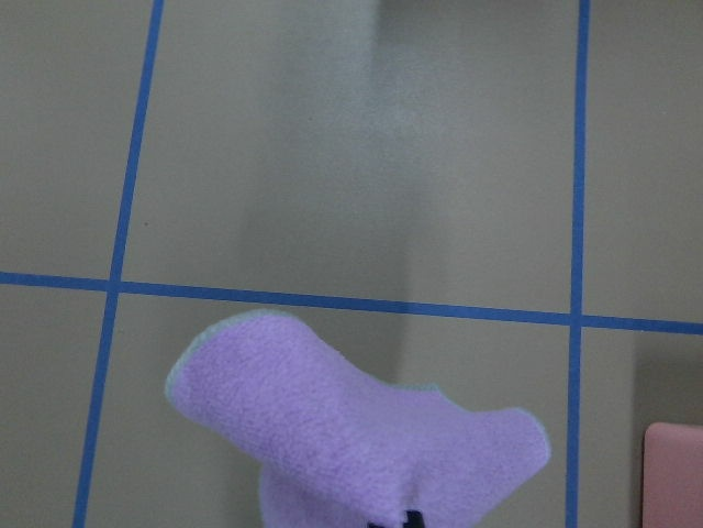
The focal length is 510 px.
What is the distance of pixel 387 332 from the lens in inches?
17.16

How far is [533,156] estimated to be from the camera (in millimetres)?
456

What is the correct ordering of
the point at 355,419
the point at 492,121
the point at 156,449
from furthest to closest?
the point at 492,121, the point at 156,449, the point at 355,419

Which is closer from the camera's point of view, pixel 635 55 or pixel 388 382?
pixel 388 382

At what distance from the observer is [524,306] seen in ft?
1.44

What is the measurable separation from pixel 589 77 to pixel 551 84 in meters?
0.04

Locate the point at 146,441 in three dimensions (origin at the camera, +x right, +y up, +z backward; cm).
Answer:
(-17.2, -15.0, -42.4)

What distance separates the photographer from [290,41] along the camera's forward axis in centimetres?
47.3

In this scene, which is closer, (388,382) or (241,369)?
(241,369)

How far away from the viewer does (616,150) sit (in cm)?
45.6

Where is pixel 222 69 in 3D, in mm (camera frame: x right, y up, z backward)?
(-120, 178, -469)

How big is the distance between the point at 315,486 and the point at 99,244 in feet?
1.13

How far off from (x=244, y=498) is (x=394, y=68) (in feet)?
1.30

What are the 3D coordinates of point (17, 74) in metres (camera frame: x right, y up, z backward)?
(-0.312, 0.175, -0.469)

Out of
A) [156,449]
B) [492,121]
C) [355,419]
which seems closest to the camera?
[355,419]

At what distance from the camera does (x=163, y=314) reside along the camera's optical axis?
1.440 feet

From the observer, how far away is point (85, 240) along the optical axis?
44.8 centimetres

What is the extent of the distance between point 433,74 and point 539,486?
0.37 meters

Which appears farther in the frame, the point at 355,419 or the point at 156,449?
the point at 156,449

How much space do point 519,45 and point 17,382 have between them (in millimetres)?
536

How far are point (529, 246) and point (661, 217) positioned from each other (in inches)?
4.74

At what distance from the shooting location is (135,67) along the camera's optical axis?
46.9 cm

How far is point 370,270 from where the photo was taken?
0.44 metres
